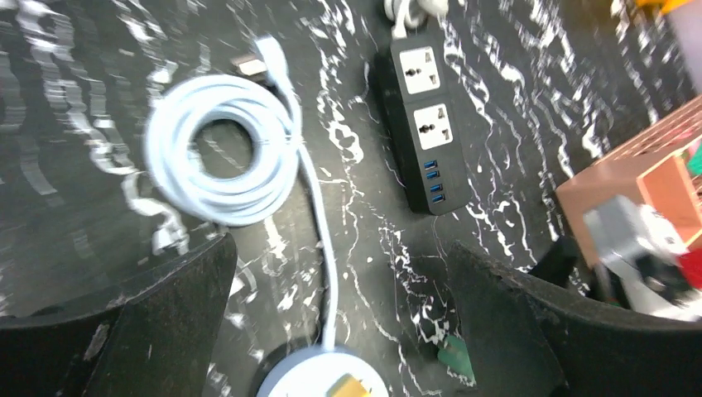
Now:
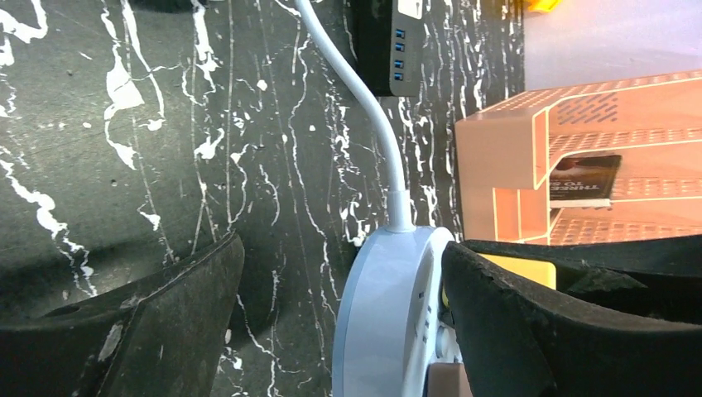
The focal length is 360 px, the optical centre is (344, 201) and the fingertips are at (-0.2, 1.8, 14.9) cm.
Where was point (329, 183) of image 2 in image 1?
[394, 297]
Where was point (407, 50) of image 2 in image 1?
[444, 173]
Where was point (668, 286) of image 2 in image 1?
out of view
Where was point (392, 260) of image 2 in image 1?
out of view
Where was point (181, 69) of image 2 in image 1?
[261, 258]
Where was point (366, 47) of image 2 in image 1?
[408, 179]
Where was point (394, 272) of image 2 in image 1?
out of view
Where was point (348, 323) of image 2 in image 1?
out of view
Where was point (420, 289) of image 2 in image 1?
out of view
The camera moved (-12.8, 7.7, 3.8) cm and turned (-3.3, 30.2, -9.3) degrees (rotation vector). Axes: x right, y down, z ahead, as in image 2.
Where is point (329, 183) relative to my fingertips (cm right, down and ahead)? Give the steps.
In image 1: (394, 297)
Lens distortion: small
With the camera's turn undone = (394, 297) rotated by (3.3, -30.2, 9.3) degrees = (182, 272)
Shift in x = 182 − 329 = -147 px
Pixels from centre = 182 − 344 = -162 px
Depth = (focal length × move right − pixels from centre × move ahead) / shift = (360 × (-12.8) − (-162) × 3.8) / (-147) = (-4608 − (-615.6)) / (-147) = -3992.4 / (-147) = 27.2 cm
Right of the camera = (x − centre x) × depth / focal length = (329 − 344) × 27.2 / 360 = -1.1 cm
Down from the camera = (y − centre y) × depth / focal length = (183 − 201) × 27.2 / 360 = -1.4 cm
From the fingertips = (right, down, depth) − fingertips = (-1.1, -1.4, 27.2) − (-0.2, 1.8, 14.9) = (-0.9, -3.2, 12.3) cm
Would closing now pinch that exact spot? no
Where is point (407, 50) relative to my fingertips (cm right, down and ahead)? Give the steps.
In image 1: (444, 173)
Lens distortion: small
With the camera's turn undone = (444, 173) rotated by (3.3, -30.2, 9.3) degrees = (256, 153)
Shift in x = 256 − 407 = -151 px
Pixels from centre = 256 − 344 = -88 px
Depth = (focal length × move right − pixels from centre × move ahead) / shift = (360 × (-12.8) − (-88) × 3.8) / (-151) = (-4608 − (-334.4)) / (-151) = -4273.6 / (-151) = 28.3 cm
Right of the camera = (x − centre x) × depth / focal length = (407 − 344) × 28.3 / 360 = 5.0 cm
Down from the camera = (y − centre y) × depth / focal length = (50 − 201) × 28.3 / 360 = -11.9 cm
From the fingertips = (right, down, depth) − fingertips = (5.0, -11.9, 28.3) − (-0.2, 1.8, 14.9) = (5.2, -13.7, 13.4) cm
Would closing now pinch that exact spot? no
